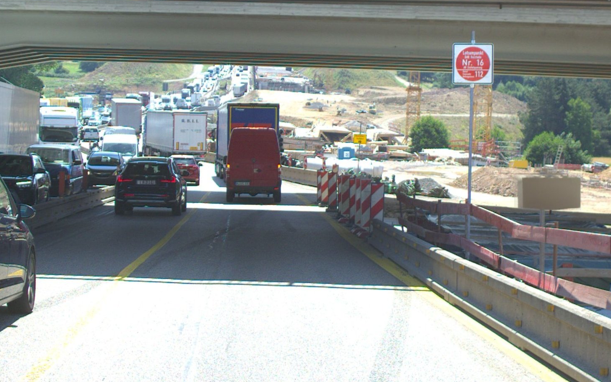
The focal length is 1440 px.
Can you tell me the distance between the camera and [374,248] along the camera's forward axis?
87.7 ft

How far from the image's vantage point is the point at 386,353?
1211 cm

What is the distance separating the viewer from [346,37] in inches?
2128

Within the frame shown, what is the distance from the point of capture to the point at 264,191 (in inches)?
1965

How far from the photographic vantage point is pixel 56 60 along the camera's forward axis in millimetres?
66333

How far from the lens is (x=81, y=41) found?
184ft

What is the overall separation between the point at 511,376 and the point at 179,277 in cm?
931

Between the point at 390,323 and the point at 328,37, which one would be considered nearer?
the point at 390,323

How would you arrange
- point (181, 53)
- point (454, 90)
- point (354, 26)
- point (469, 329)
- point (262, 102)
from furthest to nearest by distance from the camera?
1. point (262, 102)
2. point (181, 53)
3. point (354, 26)
4. point (454, 90)
5. point (469, 329)

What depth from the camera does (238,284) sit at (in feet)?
60.9

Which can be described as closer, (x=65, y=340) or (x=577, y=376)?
(x=577, y=376)

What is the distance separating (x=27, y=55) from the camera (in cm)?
6061

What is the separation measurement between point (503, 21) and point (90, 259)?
31.4 m

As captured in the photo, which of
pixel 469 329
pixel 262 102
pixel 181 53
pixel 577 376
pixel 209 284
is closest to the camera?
pixel 577 376

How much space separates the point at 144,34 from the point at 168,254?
107 feet

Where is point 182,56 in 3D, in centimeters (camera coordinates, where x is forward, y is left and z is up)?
(6097, 525, 569)

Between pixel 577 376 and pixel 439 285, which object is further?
pixel 439 285

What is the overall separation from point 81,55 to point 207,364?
54.0 meters

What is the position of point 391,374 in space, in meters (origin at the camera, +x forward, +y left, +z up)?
(10.98, -0.66, -1.39)

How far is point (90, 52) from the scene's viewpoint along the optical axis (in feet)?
197

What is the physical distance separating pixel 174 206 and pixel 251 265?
17.1 metres

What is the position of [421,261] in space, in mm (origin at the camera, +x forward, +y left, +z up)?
(21788, -1758, -1064)

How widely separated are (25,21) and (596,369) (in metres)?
48.7
